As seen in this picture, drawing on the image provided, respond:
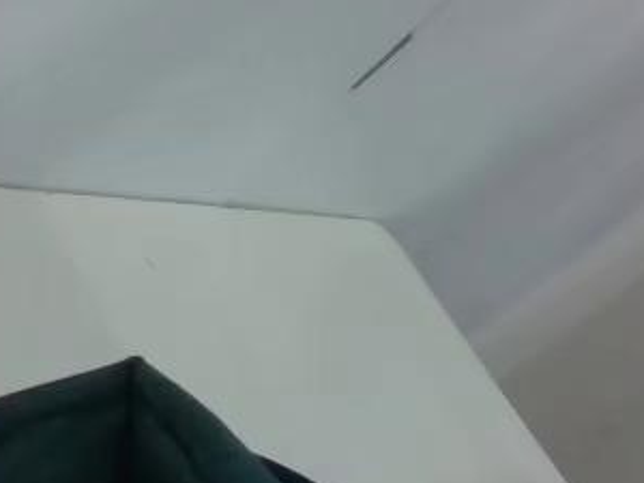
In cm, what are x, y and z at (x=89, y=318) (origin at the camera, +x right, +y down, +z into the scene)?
(-10.2, 3.4, 56.6)

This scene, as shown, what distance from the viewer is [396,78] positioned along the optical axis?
71.6 centimetres

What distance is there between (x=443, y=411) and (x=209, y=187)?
21.0cm

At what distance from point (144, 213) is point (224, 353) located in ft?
0.284

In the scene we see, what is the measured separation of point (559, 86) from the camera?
865 millimetres

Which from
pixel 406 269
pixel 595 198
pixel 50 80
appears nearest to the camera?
pixel 50 80

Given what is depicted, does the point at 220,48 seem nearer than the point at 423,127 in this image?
Yes

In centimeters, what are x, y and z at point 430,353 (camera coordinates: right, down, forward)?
(6.9, 7.2, 84.7)

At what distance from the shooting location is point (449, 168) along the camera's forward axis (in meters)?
0.895

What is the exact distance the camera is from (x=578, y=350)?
1540mm

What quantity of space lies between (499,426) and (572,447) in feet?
2.385

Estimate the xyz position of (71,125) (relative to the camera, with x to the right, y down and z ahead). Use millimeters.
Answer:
(-109, -51, 565)

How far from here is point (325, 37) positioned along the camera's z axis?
62.5cm

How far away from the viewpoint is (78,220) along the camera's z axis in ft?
2.016

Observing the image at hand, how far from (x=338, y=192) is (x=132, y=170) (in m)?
0.215

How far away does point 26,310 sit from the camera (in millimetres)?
535

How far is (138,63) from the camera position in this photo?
54.9 cm

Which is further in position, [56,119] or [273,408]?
[273,408]

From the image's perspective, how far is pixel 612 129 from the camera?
3.326ft

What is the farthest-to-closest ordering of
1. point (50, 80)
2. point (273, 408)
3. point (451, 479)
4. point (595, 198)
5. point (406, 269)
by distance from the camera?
1. point (595, 198)
2. point (406, 269)
3. point (451, 479)
4. point (273, 408)
5. point (50, 80)

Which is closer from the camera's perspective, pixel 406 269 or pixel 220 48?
pixel 220 48

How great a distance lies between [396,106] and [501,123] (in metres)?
0.141

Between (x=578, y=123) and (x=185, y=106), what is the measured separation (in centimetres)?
42.2
